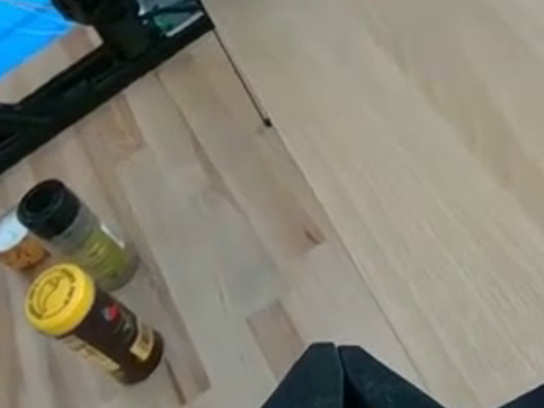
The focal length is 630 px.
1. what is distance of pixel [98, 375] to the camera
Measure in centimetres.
Roughly 50.0 centimetres from the viewpoint.
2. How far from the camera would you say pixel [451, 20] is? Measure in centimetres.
Somewhere near 36.7 centimetres.
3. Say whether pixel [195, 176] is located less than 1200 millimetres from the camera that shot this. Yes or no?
Yes.
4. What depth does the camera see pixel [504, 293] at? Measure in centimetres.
It's roughly 25.6 centimetres from the lens.
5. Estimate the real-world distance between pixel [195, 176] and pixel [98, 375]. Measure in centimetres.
Close to 20.2 centimetres.
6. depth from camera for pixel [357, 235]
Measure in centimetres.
Pixel [357, 235] sits about 30.3 centimetres away.
